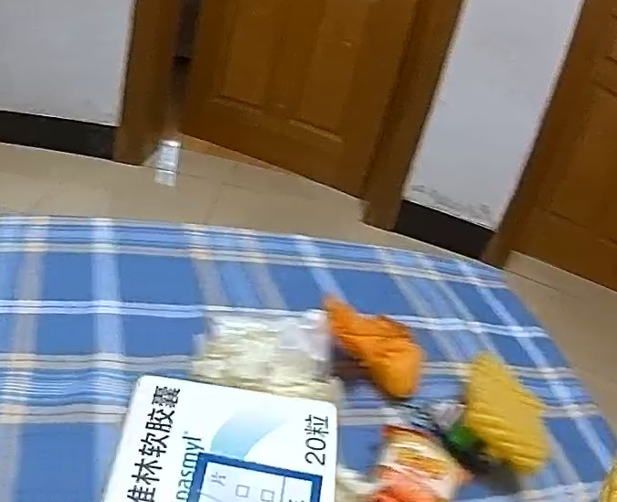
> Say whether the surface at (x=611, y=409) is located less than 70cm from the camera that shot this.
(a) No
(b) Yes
a
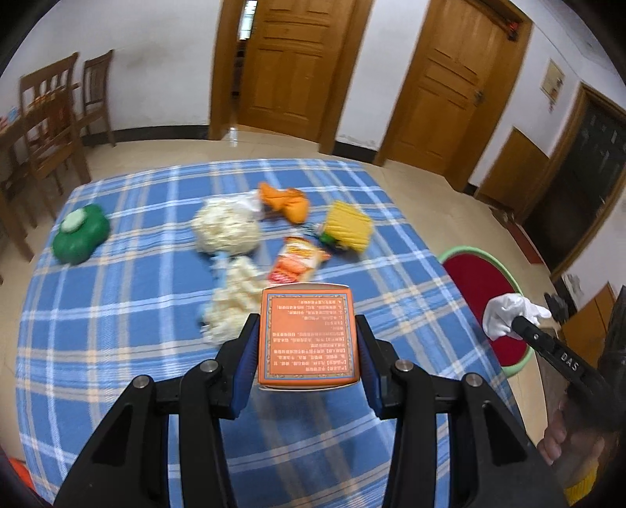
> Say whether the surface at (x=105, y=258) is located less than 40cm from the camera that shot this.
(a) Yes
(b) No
a
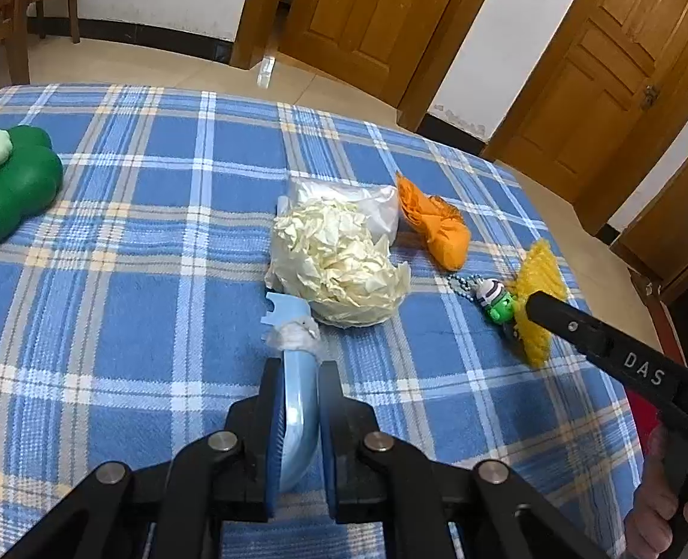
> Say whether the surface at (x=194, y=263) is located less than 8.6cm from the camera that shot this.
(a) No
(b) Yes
a
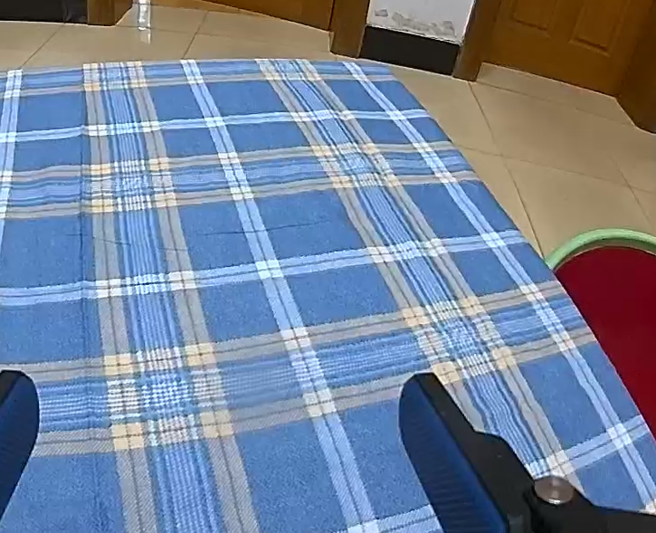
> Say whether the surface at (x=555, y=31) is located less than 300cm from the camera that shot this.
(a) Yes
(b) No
a
